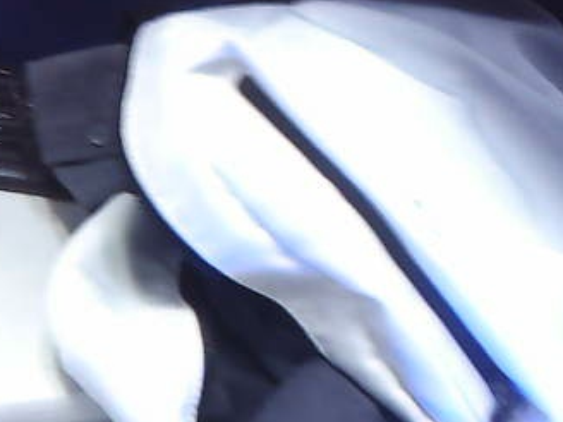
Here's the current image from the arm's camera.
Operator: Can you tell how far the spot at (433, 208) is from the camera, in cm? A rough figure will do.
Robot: Roughly 35 cm.
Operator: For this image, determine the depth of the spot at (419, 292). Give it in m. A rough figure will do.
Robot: 0.34 m.
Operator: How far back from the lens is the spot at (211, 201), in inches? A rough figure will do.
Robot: I'd say 13 in.
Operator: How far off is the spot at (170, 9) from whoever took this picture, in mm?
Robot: Its depth is about 742 mm.
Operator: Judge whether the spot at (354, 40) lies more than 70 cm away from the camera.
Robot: No
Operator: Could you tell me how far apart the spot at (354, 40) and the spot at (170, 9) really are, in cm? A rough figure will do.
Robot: roughly 35 cm
